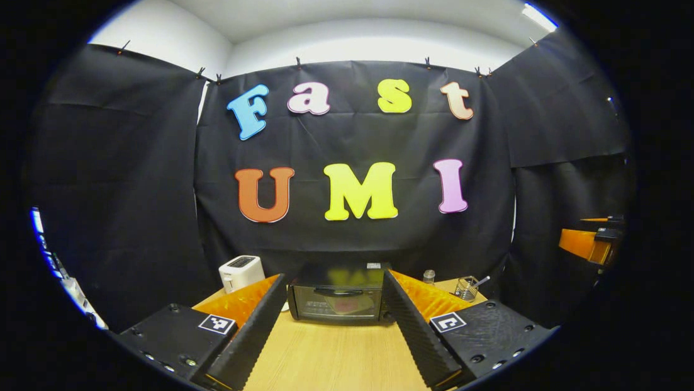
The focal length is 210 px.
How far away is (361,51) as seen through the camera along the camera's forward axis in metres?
0.950

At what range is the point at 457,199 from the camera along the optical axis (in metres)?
0.885

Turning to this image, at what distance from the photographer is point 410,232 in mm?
892

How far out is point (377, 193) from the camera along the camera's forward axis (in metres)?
0.934

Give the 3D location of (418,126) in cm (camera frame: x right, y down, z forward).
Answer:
(37.8, -40.5, 94.3)

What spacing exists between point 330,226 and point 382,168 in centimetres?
39.9

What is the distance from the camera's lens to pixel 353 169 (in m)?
0.939

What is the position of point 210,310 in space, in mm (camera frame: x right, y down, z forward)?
(-73, 73, 73)

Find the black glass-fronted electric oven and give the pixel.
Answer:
[336,294]

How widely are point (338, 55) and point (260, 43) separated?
0.631 m

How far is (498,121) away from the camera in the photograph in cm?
85.6

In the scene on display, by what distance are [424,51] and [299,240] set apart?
1.539m

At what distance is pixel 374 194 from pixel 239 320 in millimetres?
885

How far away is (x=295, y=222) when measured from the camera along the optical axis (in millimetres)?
901

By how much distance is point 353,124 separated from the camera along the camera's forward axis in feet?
3.084
